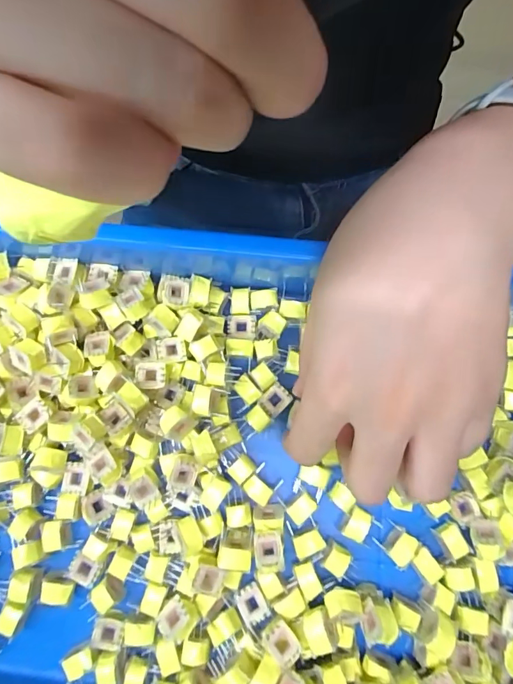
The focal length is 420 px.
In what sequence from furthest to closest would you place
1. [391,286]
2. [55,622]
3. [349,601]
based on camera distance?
[55,622], [349,601], [391,286]

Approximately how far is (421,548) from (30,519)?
205 mm

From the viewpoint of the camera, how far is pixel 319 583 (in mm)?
222

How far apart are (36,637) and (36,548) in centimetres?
5.0

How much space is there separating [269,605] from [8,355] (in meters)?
0.19

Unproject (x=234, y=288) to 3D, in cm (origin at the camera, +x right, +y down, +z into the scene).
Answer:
(-1.3, -3.2, 24.7)

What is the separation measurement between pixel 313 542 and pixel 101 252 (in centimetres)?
19.6

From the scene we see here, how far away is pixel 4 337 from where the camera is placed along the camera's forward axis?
0.23m

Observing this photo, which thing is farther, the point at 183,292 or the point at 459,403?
the point at 183,292

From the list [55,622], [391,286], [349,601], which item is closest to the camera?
[391,286]

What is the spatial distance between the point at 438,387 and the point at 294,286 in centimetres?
11.4

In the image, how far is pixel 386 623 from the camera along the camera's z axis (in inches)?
8.13

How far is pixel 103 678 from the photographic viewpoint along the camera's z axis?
0.22 m

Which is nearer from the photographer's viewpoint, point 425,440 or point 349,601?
point 425,440

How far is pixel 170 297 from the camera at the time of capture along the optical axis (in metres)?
0.23

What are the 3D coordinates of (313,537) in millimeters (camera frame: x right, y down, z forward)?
(30, 101, 227)

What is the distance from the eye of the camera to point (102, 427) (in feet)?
0.73

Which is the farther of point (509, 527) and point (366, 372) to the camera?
point (509, 527)

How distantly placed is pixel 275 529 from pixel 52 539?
0.12m

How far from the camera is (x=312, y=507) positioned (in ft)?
0.75

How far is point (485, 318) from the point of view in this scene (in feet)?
0.49

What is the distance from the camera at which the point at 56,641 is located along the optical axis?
0.23 metres

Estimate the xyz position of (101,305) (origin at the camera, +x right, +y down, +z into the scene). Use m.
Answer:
(-0.085, -0.021, 0.229)
